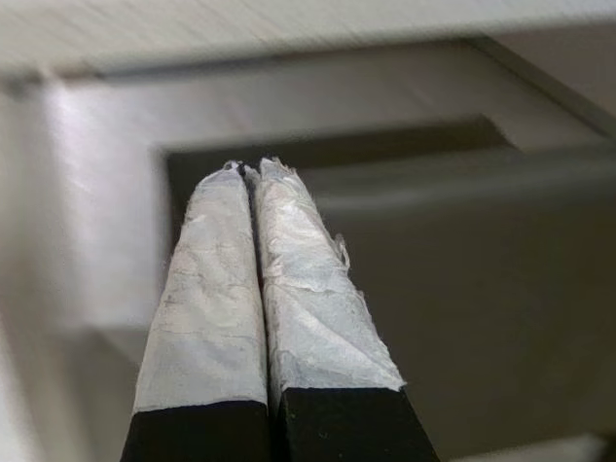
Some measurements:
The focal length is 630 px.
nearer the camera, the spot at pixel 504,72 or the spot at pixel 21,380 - The spot at pixel 21,380.
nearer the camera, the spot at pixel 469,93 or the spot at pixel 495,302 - The spot at pixel 495,302.
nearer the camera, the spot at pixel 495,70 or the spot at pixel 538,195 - The spot at pixel 538,195.
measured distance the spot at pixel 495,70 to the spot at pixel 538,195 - 2239mm.
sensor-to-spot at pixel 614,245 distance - 359mm.
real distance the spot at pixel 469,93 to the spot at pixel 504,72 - 219mm.
